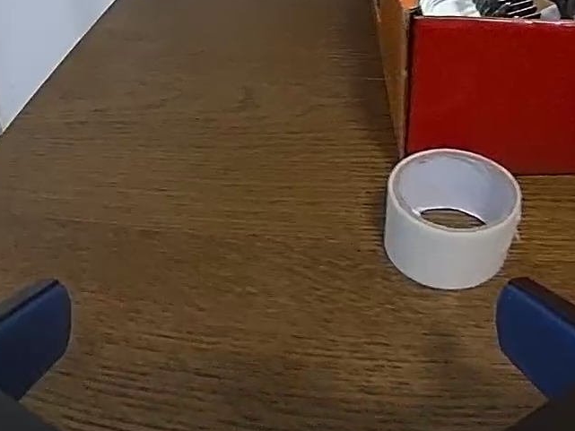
- Which image half, left or right, should the arm drop a lid in so it is on the other side from the white tape roll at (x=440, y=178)?
- Left.
- Sorting the image centre and the white tape roll by x descending, which comes first, the centre or the object?
- The object.
